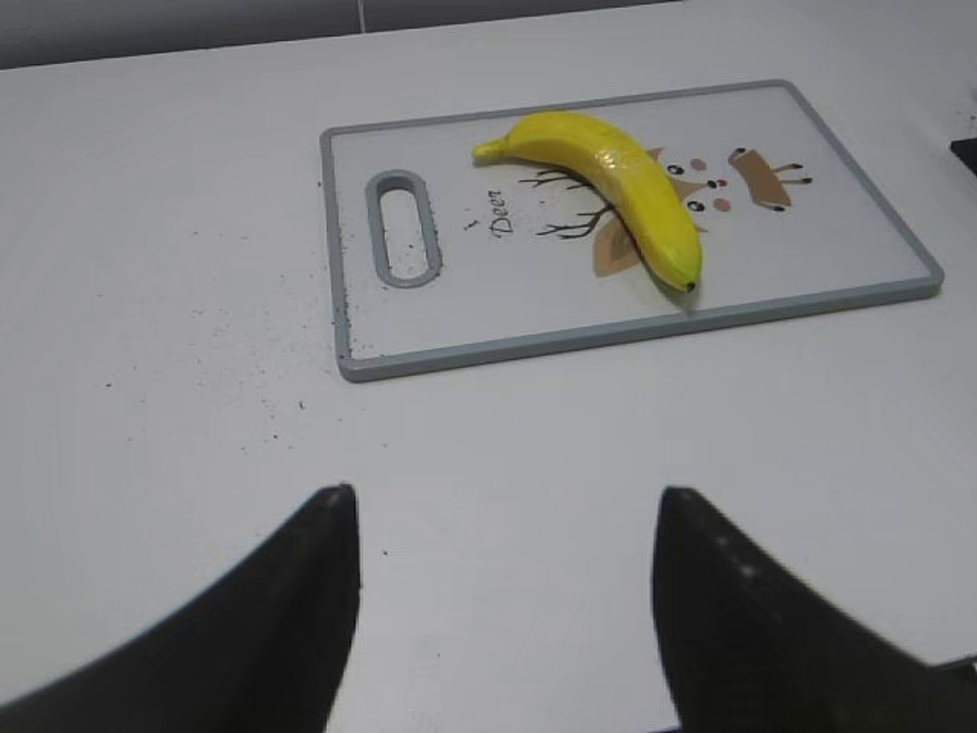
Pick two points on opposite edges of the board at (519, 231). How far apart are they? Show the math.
True size ≈ 35.5 cm
Edges: (329, 257), (872, 183)
Size in the image = √((872 - 329)² + (257 - 183)²) = 548 px
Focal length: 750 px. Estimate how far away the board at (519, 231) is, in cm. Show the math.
Distance = focal length × true size / size in the image = 750 × 35.5 / 548 = 48.6 cm
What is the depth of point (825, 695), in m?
0.066
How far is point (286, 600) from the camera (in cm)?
8.5
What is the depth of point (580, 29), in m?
0.633
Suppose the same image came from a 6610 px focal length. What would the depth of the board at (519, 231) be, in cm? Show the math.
Distance = focal length × true size / size in the image = 6610 × 35.5 / 548 = 428.2 cm
